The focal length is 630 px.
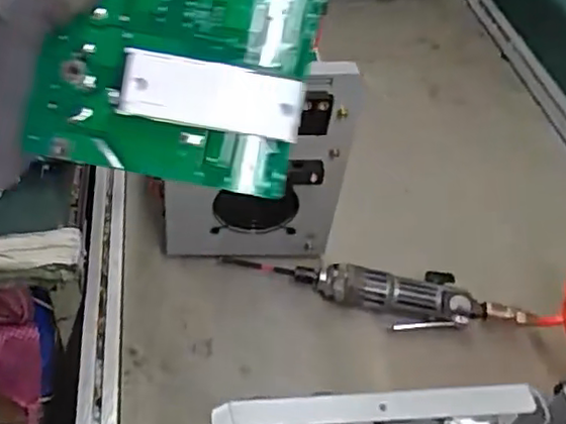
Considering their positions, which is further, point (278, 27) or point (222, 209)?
point (222, 209)

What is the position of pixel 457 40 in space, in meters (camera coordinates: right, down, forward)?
(0.280, -0.284, 1.082)

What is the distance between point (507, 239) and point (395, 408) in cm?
52.6

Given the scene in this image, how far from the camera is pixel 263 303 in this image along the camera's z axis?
72.4 centimetres

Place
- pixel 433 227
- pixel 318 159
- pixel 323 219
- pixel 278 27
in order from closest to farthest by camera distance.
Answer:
pixel 278 27 → pixel 318 159 → pixel 323 219 → pixel 433 227

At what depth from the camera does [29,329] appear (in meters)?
0.819

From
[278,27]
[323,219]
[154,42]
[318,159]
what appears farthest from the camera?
[323,219]

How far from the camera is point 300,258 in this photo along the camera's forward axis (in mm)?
760

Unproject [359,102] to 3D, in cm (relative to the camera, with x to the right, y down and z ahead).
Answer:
(6.7, -10.1, 58.9)

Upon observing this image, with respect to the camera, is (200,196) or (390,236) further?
(390,236)

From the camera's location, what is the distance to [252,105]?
0.945 ft

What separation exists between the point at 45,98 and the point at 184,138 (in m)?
0.071

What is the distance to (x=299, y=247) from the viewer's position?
73.8 centimetres

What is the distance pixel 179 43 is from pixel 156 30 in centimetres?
1.3

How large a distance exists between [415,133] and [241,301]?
38.2 cm

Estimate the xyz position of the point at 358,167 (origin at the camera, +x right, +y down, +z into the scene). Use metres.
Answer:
(0.097, -0.064, 0.891)

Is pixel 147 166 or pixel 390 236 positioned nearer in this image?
pixel 147 166

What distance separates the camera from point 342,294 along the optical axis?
724 millimetres

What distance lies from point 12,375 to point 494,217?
2.127ft

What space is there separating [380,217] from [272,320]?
24.5 cm

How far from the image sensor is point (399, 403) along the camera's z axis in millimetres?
373

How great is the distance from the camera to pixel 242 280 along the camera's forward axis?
734mm

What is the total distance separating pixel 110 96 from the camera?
0.297 metres
